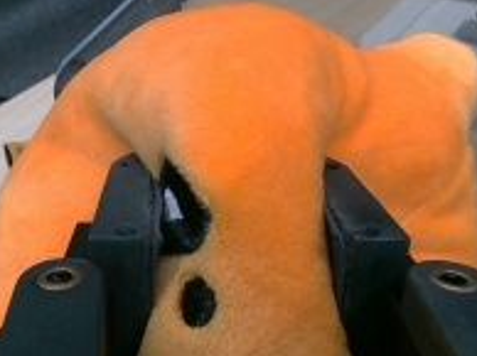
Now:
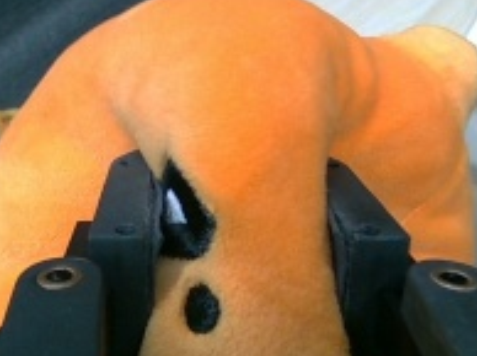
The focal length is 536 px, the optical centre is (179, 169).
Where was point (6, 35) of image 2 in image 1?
[17, 2]
